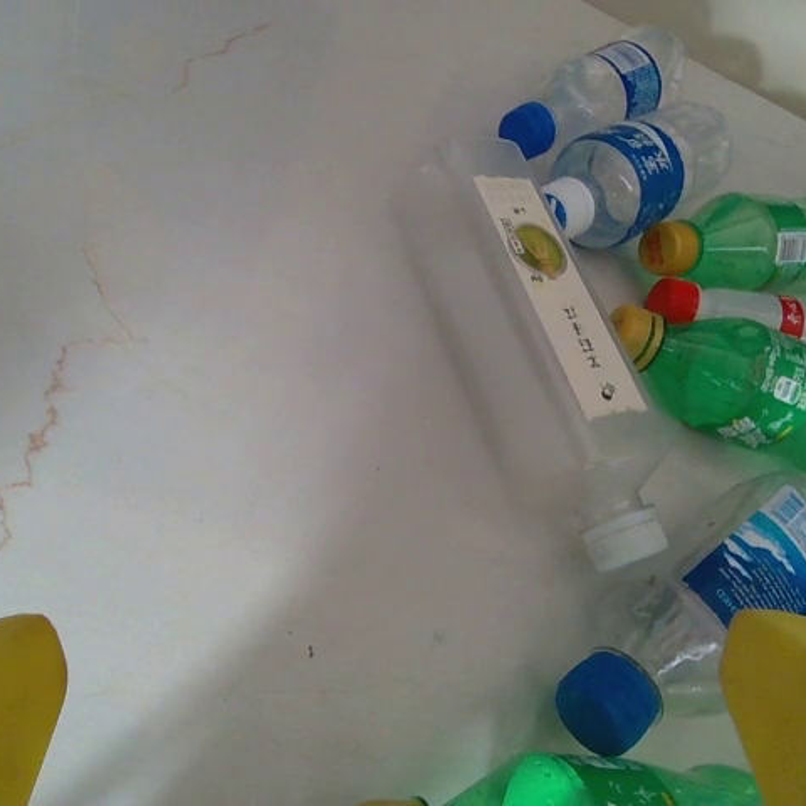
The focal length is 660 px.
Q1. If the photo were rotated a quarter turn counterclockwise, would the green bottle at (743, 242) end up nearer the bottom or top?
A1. Top.

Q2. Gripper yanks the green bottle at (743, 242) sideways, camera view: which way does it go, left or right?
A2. Left.

